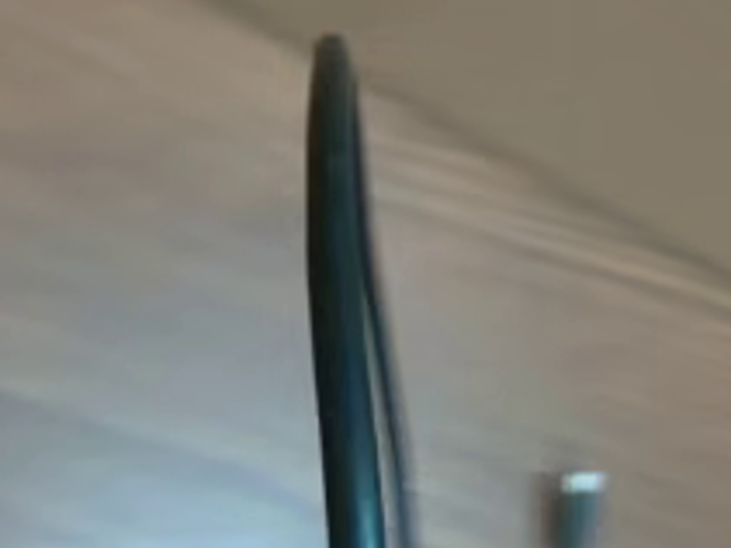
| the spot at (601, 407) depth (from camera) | 47.1 centimeters |
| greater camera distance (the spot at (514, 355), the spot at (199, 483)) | the spot at (514, 355) |
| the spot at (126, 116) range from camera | 41.4 centimeters |
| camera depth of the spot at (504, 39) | 41.2 centimeters |
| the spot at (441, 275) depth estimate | 45.4 centimeters |
